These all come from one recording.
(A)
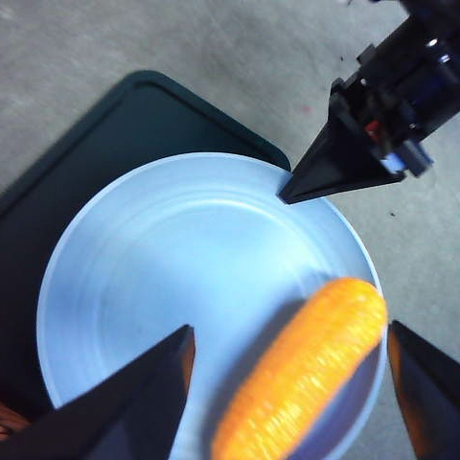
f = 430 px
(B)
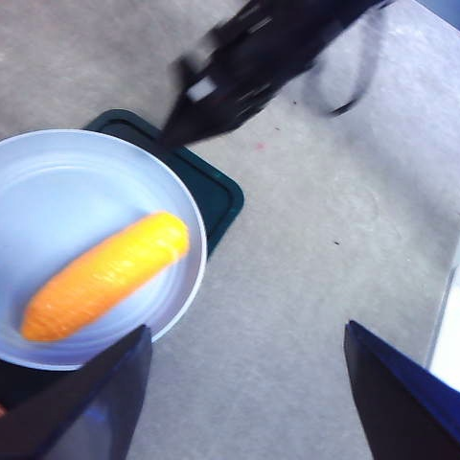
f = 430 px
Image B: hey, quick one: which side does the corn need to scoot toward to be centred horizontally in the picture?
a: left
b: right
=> b: right
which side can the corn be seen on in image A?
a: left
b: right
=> b: right
